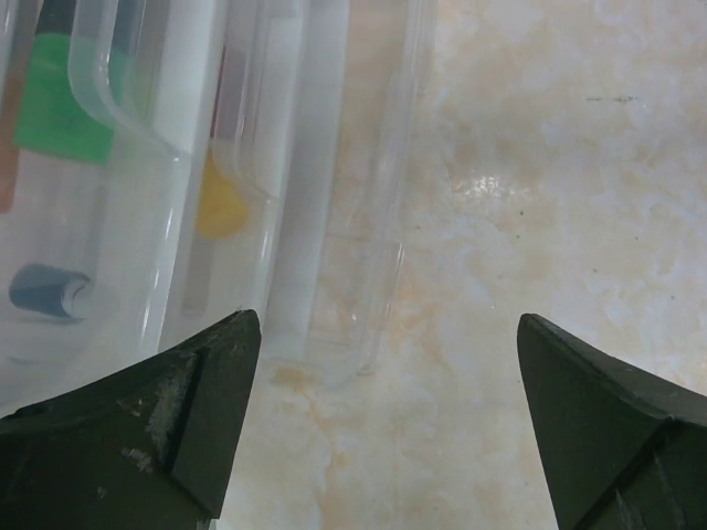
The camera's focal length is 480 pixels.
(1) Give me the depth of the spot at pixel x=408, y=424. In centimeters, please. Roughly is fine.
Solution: 26
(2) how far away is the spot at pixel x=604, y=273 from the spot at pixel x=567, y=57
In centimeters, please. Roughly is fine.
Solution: 12
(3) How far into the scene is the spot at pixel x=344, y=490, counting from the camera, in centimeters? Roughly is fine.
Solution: 27
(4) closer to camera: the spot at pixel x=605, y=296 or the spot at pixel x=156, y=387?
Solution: spot at pixel x=156, y=387
